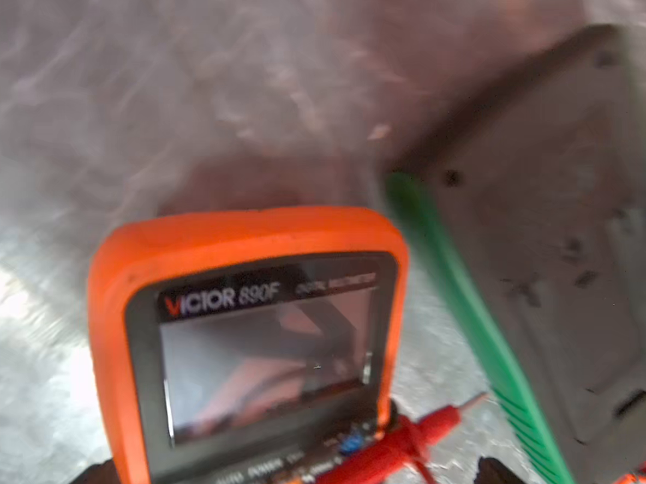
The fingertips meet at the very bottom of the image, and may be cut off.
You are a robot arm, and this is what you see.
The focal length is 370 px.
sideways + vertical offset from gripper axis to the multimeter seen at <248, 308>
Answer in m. left: 0.011 m / up: 0.041 m
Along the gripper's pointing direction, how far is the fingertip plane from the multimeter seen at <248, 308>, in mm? ~12 mm
